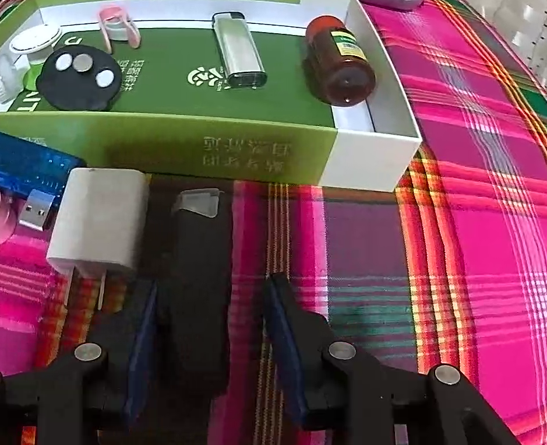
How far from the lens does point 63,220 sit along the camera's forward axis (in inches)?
4.44

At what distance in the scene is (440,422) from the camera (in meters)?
0.061

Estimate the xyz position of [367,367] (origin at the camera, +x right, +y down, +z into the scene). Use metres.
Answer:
(0.023, 0.034, 0.078)

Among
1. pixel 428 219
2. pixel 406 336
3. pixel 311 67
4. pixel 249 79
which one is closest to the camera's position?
pixel 406 336

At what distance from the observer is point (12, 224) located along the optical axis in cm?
12.3

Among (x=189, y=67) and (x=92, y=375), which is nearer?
(x=92, y=375)

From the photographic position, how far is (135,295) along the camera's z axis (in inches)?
3.92

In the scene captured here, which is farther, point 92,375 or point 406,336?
point 406,336

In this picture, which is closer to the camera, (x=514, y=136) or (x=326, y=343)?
(x=326, y=343)

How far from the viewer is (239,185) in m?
0.153

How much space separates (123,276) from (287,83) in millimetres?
138

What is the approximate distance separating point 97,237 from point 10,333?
0.178 ft

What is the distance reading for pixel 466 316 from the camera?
0.135 meters

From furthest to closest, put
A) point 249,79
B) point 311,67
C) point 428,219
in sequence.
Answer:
point 311,67 → point 249,79 → point 428,219

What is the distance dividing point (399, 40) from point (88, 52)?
224 millimetres

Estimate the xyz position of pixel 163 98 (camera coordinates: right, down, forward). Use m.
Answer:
(-0.057, -0.065, 0.175)

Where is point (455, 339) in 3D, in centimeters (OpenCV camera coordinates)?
(7.6, 4.8, 12.9)

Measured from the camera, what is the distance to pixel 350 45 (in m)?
0.170

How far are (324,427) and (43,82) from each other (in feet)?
0.642

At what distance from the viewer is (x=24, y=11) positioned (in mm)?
176

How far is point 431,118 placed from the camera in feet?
0.647

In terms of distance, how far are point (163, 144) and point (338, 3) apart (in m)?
0.170

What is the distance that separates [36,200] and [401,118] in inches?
6.32
